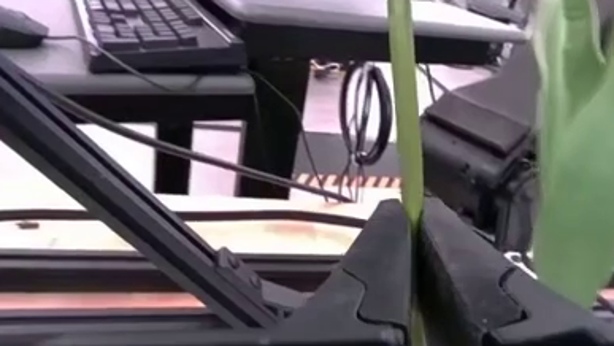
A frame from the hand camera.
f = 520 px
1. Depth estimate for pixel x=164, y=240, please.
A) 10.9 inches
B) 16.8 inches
A
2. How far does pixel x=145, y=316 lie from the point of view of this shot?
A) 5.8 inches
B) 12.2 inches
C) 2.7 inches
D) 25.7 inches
B
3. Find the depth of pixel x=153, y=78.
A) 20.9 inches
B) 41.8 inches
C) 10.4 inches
A
